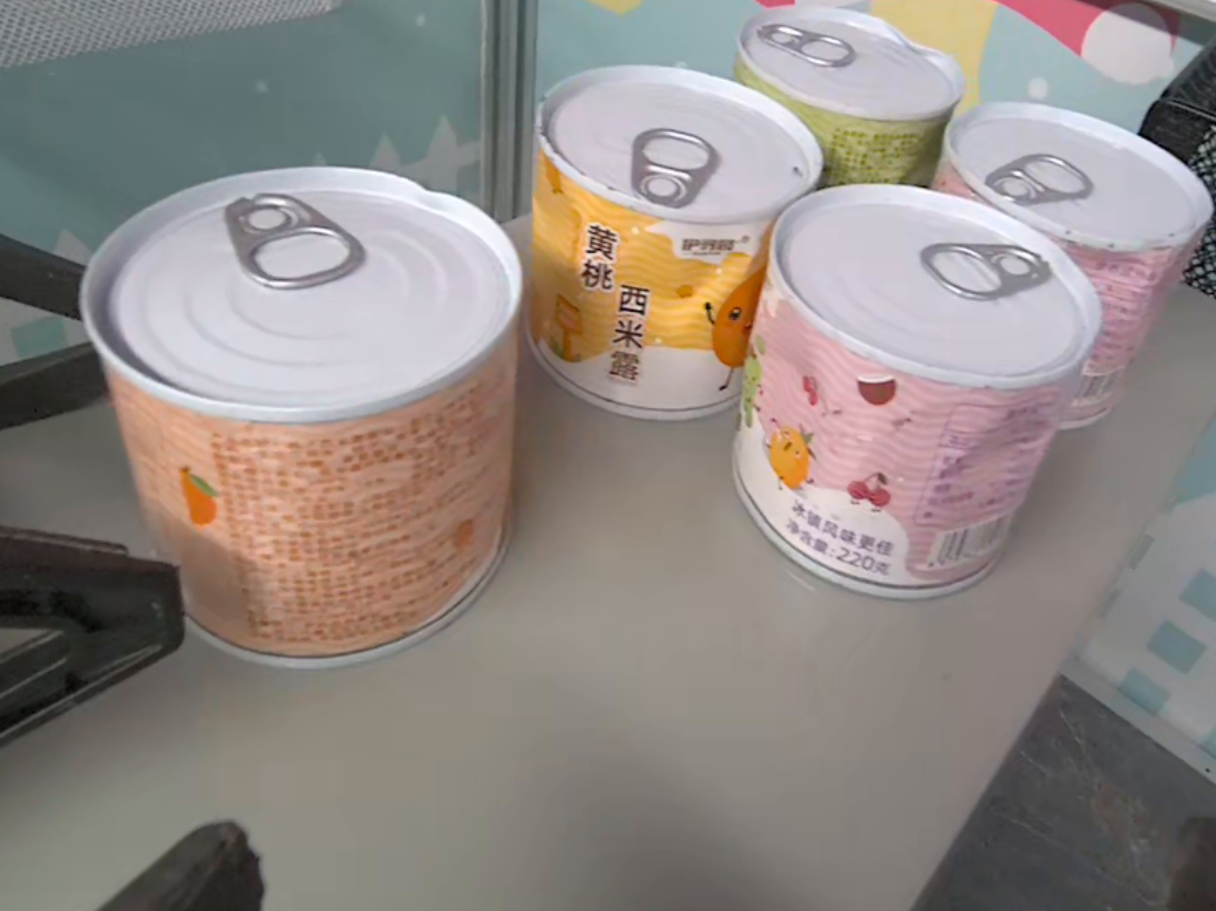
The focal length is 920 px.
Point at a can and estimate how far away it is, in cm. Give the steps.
Pixel: (305, 302)
Opposite edges: (264, 172), (410, 642)
Size in the image = √((410 - 264)² + (642 - 172)²) = 492 px
True size ≈ 9.7 cm
Depth = focal length · true size / size in the image = 920 · 9.7 / 492 = 18.1 cm
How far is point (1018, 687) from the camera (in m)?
0.204
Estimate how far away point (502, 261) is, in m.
0.189
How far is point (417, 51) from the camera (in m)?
0.745
